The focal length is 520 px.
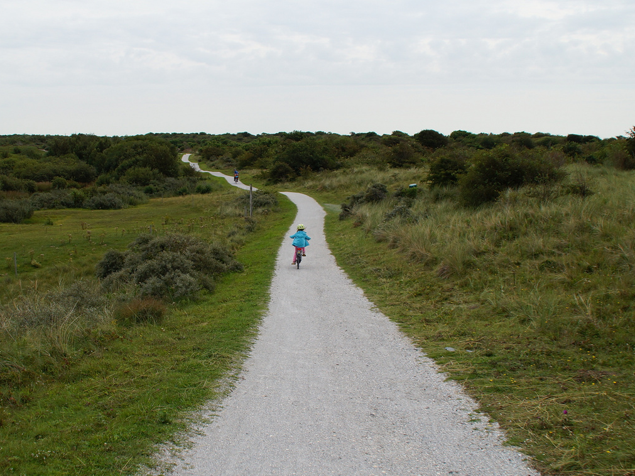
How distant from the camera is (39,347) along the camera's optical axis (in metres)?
6.84

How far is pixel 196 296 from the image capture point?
39.5 ft

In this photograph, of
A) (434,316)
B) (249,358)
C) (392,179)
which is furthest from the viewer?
(392,179)

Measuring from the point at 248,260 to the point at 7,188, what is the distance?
171 feet

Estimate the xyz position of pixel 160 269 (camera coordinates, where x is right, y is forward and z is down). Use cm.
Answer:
(-436, 1396, 86)

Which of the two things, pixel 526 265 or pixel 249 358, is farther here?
pixel 526 265

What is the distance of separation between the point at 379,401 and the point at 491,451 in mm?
1452

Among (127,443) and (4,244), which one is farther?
(4,244)

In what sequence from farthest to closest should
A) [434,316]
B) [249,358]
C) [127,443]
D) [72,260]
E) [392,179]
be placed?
[392,179], [72,260], [434,316], [249,358], [127,443]

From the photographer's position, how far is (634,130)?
2554 centimetres

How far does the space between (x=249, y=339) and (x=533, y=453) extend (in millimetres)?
4784

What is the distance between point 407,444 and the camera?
484 centimetres

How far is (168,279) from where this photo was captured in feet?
42.6

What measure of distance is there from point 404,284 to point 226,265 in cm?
582

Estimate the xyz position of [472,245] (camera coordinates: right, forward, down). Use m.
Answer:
(3.68, 13.01, 0.20)

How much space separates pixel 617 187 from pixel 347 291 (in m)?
8.96

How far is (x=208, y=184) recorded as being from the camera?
2272 inches

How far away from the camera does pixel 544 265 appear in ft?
36.3

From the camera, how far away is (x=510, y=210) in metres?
15.5

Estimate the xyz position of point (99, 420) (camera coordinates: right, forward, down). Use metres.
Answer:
(-2.24, 5.04, 1.88)

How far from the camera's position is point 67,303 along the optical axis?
1166cm

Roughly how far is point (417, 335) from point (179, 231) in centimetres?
2171

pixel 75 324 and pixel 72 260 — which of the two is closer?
pixel 75 324
